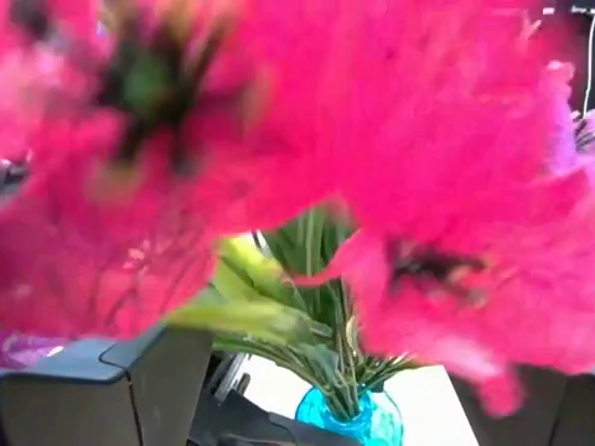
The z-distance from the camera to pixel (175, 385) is 0.073 metres.
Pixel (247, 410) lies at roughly 0.209 metres from the camera.
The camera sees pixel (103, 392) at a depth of 0.051 metres.
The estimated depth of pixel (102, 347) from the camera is 0.064 metres.
